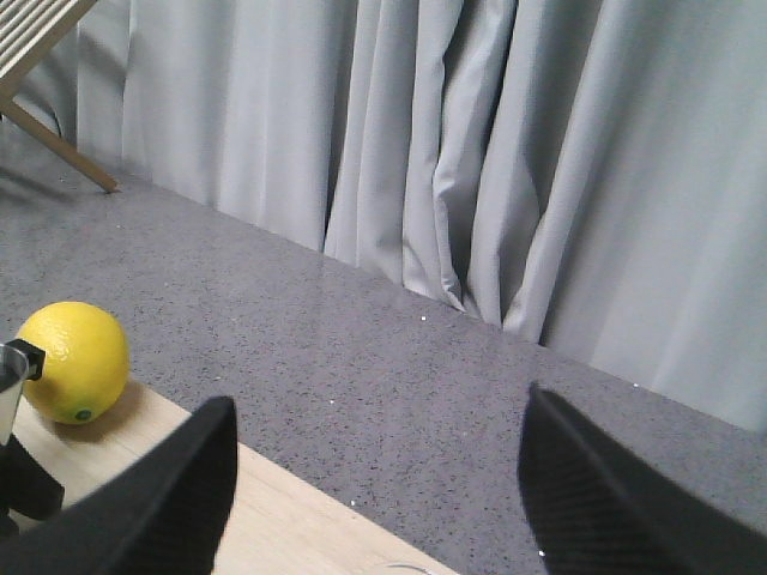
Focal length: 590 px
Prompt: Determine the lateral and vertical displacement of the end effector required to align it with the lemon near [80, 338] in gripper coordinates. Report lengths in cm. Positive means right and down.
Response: [-18, 9]

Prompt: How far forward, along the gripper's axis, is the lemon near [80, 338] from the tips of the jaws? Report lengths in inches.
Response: 9

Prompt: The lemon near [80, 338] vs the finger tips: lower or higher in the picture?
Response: higher

